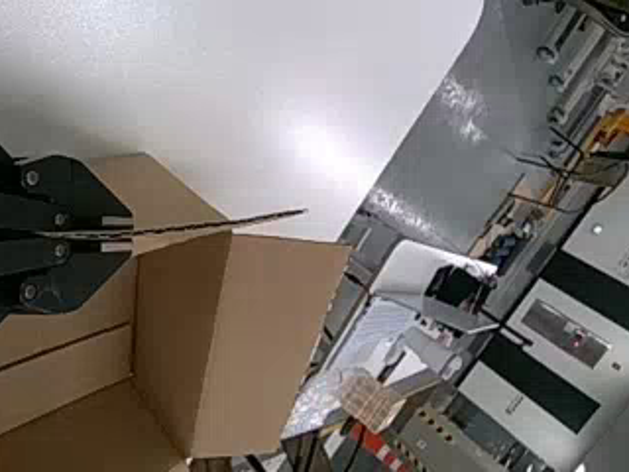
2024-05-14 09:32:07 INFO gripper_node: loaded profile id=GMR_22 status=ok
How far away from the viewer does the cardboard box at (x=181, y=333) sit?
30.5 centimetres.
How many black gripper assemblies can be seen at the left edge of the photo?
There is one black gripper assembly at the left edge.
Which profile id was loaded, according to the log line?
GMR_22
How far into the scene is the spot at (x=289, y=384), counting from the camera?
32.4 centimetres.
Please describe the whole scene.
A black gripper at the left is at the edge of a flap on an open cardboard box, beside a smooth white surface. The view is tilted, and the background shows a cluttered workspace with a grey floor, a table covered in assorted items and white and black cabinets or machines.
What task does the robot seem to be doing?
Handling a flap of a cardboard box
So how far away from us is the spot at (x=140, y=156) in this picture?
30.8 centimetres.
